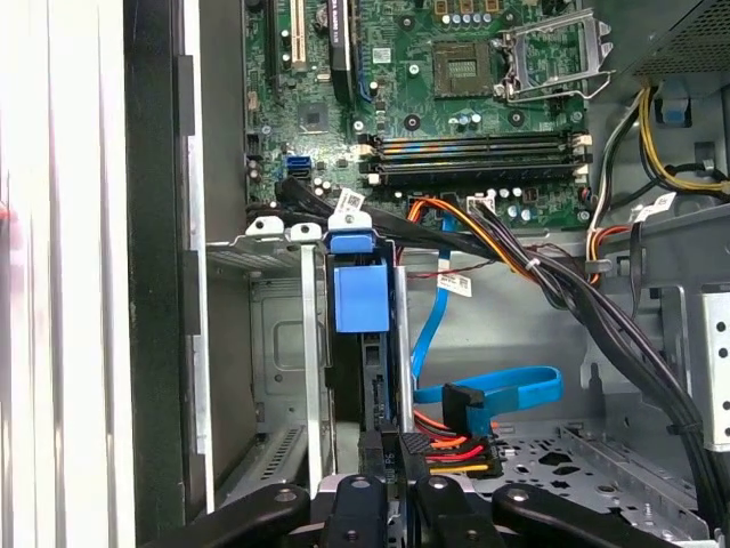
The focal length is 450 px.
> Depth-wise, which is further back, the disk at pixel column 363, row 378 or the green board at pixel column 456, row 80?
The green board
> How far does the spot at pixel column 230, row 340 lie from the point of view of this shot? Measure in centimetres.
27.8 cm
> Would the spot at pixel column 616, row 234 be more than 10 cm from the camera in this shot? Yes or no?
Yes
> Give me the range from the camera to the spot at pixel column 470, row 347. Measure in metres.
0.339 m
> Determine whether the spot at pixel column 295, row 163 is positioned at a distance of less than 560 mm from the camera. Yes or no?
Yes
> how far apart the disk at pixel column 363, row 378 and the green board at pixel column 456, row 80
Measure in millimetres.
243 mm
